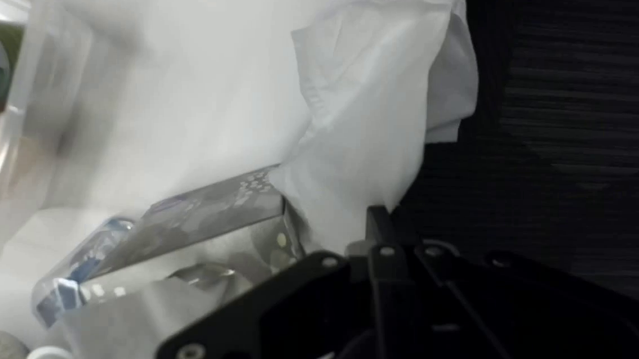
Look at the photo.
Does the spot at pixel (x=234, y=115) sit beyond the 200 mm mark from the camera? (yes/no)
yes
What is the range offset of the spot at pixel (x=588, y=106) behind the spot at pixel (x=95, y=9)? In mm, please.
893 mm
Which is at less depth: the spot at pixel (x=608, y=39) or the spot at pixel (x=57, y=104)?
the spot at pixel (x=57, y=104)
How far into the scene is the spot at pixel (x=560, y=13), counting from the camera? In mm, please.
1107 mm
